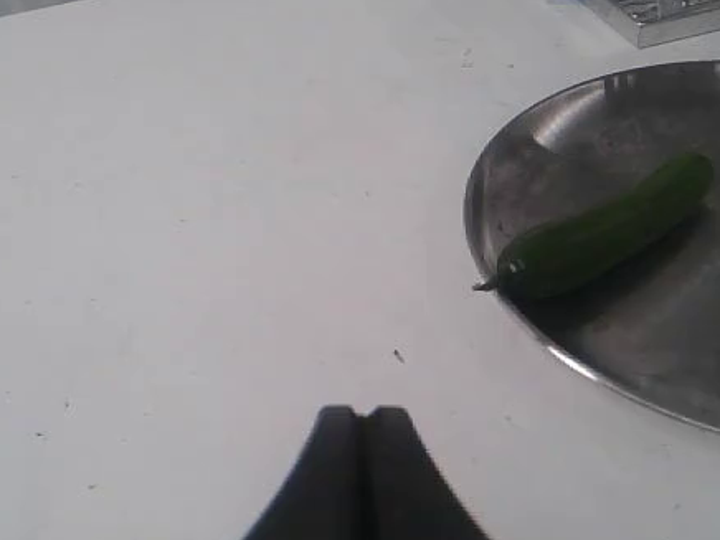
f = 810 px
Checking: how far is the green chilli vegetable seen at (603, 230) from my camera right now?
About 33.0 centimetres from the camera.
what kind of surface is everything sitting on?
it's a white surface with some small dark marks and specks on it.
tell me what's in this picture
a shiny round metal plate holding a long green vegetable is on the right, with part of a silver metal object at the top right corner and dark gripper tips at the bottom.
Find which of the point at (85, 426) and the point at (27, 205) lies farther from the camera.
The point at (27, 205) is the more distant one.
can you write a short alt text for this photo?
a green cucumber-like vegetable lies on a round metal plate on a white surface.
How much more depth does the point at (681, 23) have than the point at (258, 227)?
12.8 centimetres farther.
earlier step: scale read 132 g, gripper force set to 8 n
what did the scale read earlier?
the scale read 132 g.
